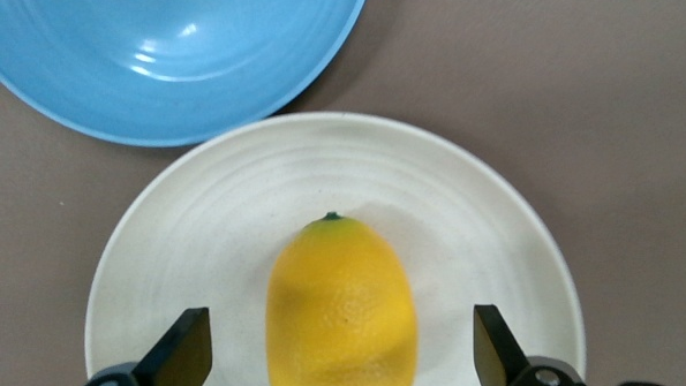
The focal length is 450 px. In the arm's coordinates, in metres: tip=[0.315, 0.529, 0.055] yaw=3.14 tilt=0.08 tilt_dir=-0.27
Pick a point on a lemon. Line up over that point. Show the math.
Lemon: pixel (341, 320)
Spot straight below the gripper: (342, 312)
Error right in the image: about 0.000 m
Error up in the image: about -0.004 m
Image right, in the arm's axes = (cos(yaw), sin(yaw)) = (cos(3.14), sin(3.14)) = (-1.000, 0.002)
Image up, in the arm's axes = (-sin(yaw), cos(yaw)) = (-0.002, -1.000)
Move = error right * image right + error up * image up = 0.000 * (-1.000, 0.002) + (-0.004) * (-0.002, -1.000) = (0.000, 0.004) m
Target = tip + move = (0.315, 0.529) + (0.000, 0.004) = (0.315, 0.533) m
Distance to move = sqrt(0.000^2 + 0.004^2) = 0.004 m
Lined up before the move (within 0.02 m)? 0.004 < 0.02, so yes
